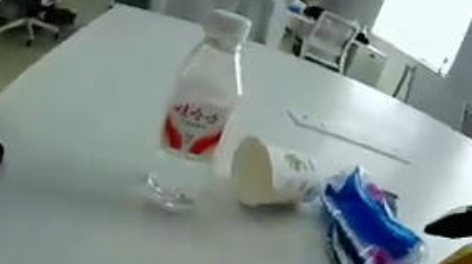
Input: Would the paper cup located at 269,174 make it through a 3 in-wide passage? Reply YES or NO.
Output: YES
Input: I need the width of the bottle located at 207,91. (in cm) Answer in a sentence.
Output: In reality, the bottle located at 207,91 is 4.7 cm wide.
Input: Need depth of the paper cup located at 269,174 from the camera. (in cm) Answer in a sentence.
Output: The paper cup located at 269,174 is at a depth of 31.9 cm.
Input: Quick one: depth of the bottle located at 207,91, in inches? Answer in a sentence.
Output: The bottle located at 207,91 is at a depth of 10.0 in.
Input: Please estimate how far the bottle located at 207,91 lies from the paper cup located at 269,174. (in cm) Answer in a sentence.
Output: Between the bottle located at 207,91 and the paper cup located at 269,174, the distance is 10.8 cm.
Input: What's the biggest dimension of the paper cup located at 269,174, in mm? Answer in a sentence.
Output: Lengthwise, the paper cup located at 269,174 comes in at around 88 mm.
